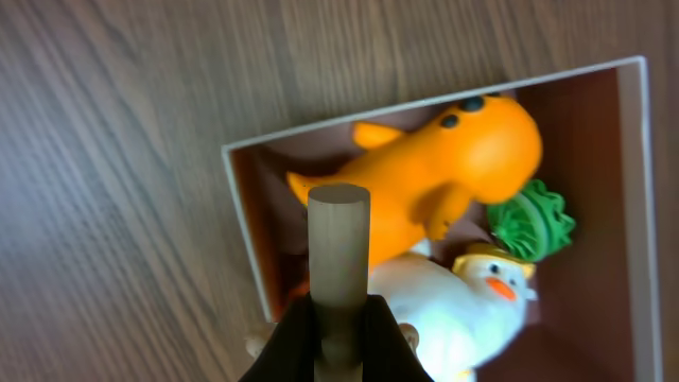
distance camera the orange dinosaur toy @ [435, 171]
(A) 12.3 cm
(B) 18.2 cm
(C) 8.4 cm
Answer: B
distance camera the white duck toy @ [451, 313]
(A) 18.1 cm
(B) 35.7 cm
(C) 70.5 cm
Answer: A
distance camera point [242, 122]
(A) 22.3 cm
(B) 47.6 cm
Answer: A
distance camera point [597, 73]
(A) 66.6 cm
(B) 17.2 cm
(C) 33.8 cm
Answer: B
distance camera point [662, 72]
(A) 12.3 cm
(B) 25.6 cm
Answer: B
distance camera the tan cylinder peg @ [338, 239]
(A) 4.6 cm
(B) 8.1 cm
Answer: B
